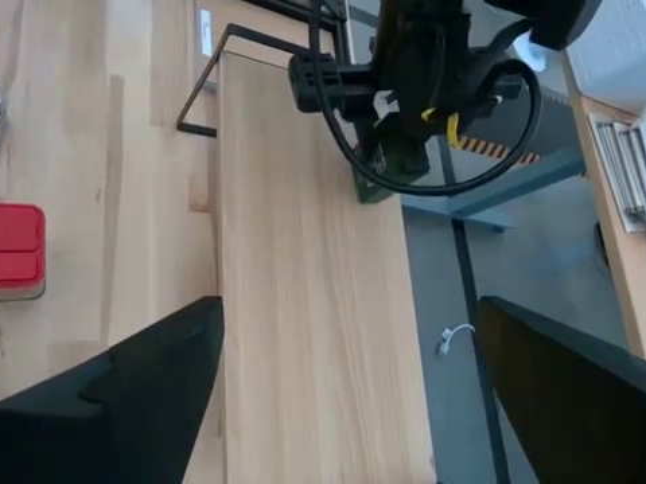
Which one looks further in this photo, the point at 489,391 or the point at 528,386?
the point at 489,391

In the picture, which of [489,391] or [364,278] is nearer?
[364,278]

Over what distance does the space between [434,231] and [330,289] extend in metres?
1.463

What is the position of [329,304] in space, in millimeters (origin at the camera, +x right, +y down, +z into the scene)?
(5, 55, 385)

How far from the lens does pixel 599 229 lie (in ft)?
8.059

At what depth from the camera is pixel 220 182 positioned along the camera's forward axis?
1.188 ft

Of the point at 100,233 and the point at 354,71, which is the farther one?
the point at 100,233

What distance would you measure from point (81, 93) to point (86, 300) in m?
0.227

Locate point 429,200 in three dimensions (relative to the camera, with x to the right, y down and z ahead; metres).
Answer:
(0.426, -0.164, 1.750)

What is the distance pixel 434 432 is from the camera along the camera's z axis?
152.0 cm

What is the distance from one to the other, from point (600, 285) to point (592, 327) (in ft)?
0.889

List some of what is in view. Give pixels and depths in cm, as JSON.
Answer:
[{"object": "shelf", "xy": [302, 270], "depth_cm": 38.0}]

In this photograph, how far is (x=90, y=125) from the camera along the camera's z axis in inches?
18.19

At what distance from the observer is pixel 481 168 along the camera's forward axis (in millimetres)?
2080

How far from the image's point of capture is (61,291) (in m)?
0.408

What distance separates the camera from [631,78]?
37.30 inches

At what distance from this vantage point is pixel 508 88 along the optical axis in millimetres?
311

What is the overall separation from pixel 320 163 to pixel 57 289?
28.0cm
